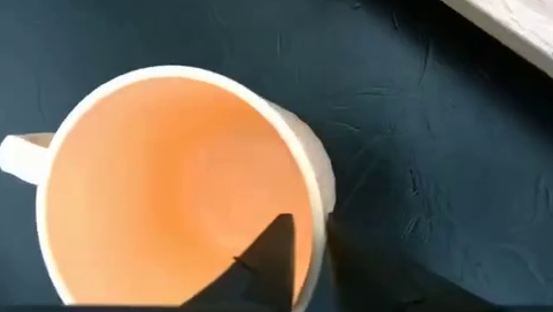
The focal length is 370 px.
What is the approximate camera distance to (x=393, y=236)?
0.17m

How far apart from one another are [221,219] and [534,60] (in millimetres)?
130

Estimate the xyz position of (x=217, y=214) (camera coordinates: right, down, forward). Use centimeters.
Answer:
(-2.5, 2.5, 16.1)

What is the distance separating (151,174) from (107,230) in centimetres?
2.6

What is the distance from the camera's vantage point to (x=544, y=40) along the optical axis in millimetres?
118

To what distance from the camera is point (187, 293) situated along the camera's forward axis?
5.15 inches

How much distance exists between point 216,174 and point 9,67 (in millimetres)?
159

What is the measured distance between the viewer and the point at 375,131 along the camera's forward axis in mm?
174

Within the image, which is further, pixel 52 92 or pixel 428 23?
pixel 52 92

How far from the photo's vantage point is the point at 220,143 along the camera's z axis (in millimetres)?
157

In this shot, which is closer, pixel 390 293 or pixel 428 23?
pixel 390 293

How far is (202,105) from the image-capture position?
0.417 feet

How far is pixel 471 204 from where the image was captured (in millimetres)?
166

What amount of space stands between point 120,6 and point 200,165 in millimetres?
110

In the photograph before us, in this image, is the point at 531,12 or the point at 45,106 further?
the point at 45,106

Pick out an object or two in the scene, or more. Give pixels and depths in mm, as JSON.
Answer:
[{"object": "handle", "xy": [18, 157], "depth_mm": 120}]

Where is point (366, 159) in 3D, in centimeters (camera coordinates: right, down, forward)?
(4.2, 0.2, 17.6)

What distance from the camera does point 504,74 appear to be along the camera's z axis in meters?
0.16
